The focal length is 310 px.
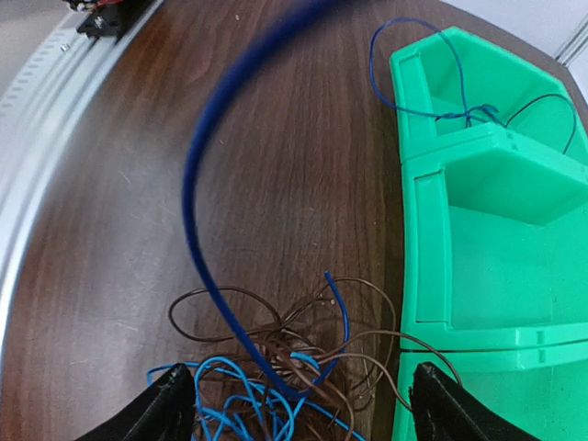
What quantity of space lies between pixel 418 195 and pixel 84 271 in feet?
0.711

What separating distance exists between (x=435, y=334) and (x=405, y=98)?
16.7 cm

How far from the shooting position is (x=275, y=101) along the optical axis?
0.777ft

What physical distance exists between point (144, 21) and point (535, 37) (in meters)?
0.689

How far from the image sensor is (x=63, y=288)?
0.160 metres

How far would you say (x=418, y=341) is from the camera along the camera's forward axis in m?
0.146

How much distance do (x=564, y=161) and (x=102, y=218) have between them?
1.054 ft

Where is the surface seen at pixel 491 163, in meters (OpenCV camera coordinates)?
(0.119, -0.034, 0.166)

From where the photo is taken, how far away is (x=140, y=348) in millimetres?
157

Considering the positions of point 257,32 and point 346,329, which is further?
point 257,32

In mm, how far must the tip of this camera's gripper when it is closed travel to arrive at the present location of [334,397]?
90

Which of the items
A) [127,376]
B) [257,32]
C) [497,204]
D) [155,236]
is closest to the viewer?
[127,376]

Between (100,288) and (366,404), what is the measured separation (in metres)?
0.179

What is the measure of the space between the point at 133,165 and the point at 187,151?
41mm

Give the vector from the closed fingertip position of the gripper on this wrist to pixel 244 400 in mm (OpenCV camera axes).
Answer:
(-32, 49, 63)

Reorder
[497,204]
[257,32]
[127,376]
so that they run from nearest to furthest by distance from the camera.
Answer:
1. [127,376]
2. [497,204]
3. [257,32]

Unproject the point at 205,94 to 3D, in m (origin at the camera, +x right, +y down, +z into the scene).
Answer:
(-0.075, -0.101, 0.231)

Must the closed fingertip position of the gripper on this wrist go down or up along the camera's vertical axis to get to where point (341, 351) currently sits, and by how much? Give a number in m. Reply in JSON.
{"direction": "down", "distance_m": 0.025}

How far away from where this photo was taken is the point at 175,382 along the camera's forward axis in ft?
0.243

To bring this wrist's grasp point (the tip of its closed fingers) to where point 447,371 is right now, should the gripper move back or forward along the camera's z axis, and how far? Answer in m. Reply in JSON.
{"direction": "forward", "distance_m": 0.037}

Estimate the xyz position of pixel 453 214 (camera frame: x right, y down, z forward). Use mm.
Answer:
(119, -3, 219)

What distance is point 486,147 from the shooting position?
156 millimetres

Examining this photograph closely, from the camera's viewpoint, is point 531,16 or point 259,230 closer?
point 259,230

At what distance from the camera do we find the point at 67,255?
168 mm

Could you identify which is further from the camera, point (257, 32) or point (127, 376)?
point (257, 32)

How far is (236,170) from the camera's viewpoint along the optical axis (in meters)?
0.209

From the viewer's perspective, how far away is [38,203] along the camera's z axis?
0.176 metres
